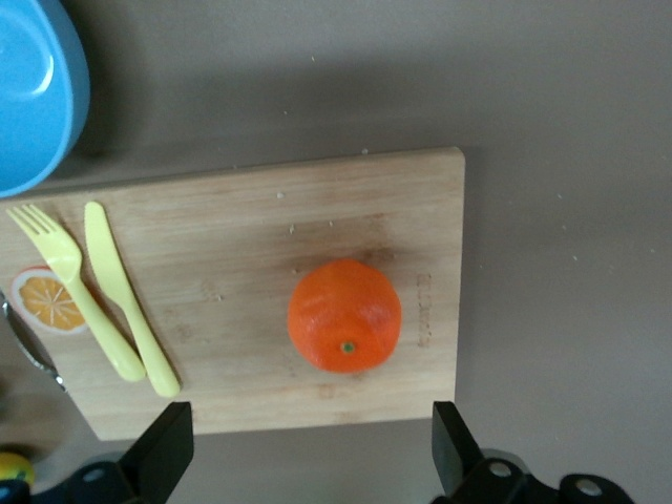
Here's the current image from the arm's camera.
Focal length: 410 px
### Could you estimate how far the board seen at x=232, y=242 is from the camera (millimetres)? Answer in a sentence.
From the viewpoint of this photo, the board seen at x=232, y=242 is 271 mm away.

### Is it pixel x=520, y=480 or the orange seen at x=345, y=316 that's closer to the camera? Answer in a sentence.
Between pixel x=520, y=480 and the orange seen at x=345, y=316, the one that comes first in depth is pixel x=520, y=480.

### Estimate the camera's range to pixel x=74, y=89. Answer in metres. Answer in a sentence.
Seen from the camera, pixel x=74, y=89 lies at a depth of 0.187 m.

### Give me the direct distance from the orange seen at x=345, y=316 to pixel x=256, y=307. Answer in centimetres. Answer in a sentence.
Measured in 3D, the distance from the orange seen at x=345, y=316 to pixel x=256, y=307 is 9.1 cm.

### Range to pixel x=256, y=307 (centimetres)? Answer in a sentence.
In camera coordinates, pixel x=256, y=307 has a depth of 29.8 cm.

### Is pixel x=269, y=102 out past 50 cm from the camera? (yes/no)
No

